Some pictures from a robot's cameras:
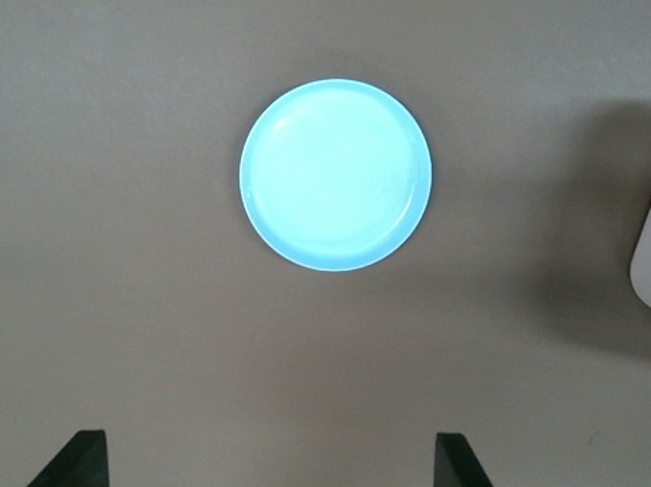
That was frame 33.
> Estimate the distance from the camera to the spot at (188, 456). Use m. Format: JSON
{"value_m": 0.620}
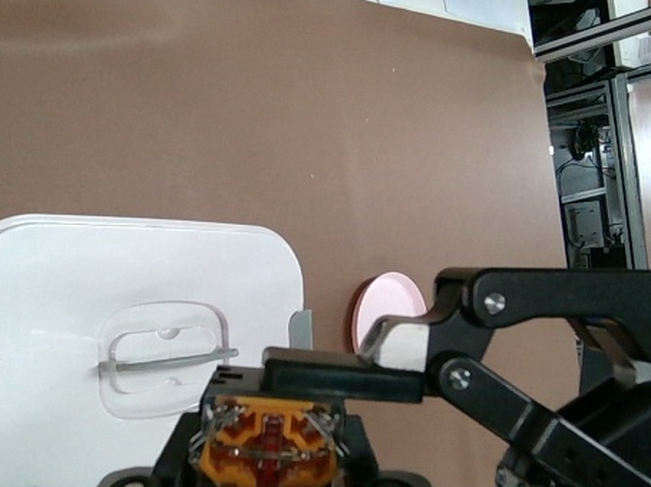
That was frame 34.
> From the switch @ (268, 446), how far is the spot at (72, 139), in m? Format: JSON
{"value_m": 0.538}
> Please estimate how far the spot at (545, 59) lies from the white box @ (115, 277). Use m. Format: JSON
{"value_m": 1.290}
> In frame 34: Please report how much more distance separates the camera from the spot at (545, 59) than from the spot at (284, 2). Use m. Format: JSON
{"value_m": 0.591}
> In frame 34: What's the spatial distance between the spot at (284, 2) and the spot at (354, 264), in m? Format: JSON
{"value_m": 0.402}
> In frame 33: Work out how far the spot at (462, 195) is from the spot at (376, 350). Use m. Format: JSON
{"value_m": 0.186}
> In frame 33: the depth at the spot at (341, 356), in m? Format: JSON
{"value_m": 0.599}
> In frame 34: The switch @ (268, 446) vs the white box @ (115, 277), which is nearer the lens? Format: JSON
{"value": "switch"}
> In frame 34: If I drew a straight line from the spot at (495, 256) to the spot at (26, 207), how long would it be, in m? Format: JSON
{"value_m": 0.913}
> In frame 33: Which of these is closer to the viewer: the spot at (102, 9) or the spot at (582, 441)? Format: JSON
{"value": "spot at (102, 9)"}
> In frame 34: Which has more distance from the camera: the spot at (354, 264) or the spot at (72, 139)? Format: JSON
{"value": "spot at (354, 264)"}
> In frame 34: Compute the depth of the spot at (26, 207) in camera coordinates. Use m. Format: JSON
{"value_m": 0.540}
